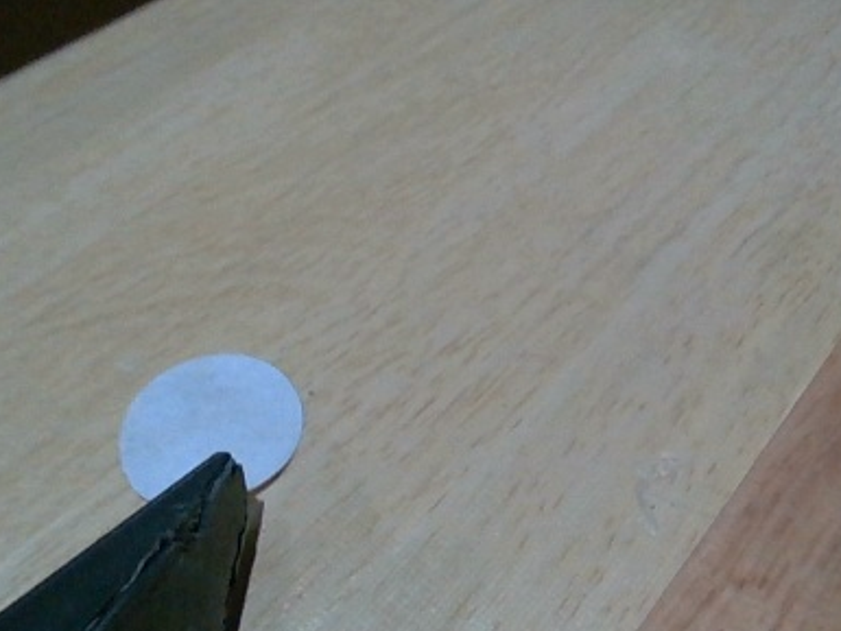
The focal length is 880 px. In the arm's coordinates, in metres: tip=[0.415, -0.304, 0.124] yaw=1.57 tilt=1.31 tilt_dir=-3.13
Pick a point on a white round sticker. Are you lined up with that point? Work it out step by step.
White round sticker: at (212, 424)
Where the gripper would land if lowered vertically: (587, 532)
Offset right in the image ≈ -0.050 m
Offset up in the image ≈ 0.014 m
Image right, in the arm's axes = (cos(yaw), sin(yaw)) = (cos(1.57), sin(1.57)) = (0.001, 1.000)
Image up, in the arm's axes = (-sin(yaw), cos(yaw)) = (-1.000, 0.001)
Move = offset right × image right + offset up × image up = -0.050 × (0.001, 1.000) + 0.014 × (-1.000, 0.001) = (-0.014, -0.050) m
New position = tip + move = (0.415, -0.304) + (-0.014, -0.050) = (0.401, -0.354) m
Length of the move = √((-0.014)² + (-0.050)²) = 0.052 m
Lined up (within 0.02 m)? 0.052 ≥ 0.02, so no
